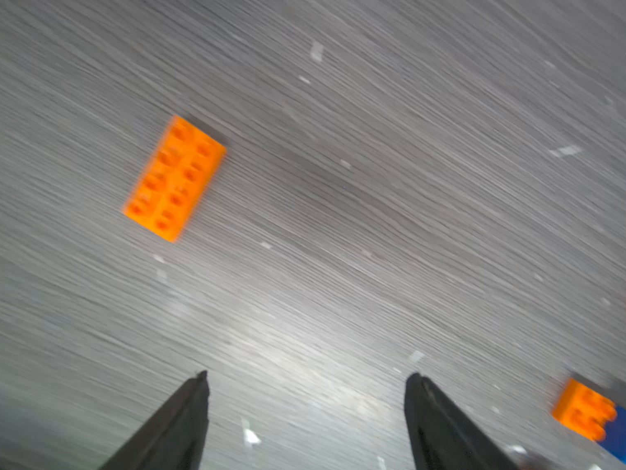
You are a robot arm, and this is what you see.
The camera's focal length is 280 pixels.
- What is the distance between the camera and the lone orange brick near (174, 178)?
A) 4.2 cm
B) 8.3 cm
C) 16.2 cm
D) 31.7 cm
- C
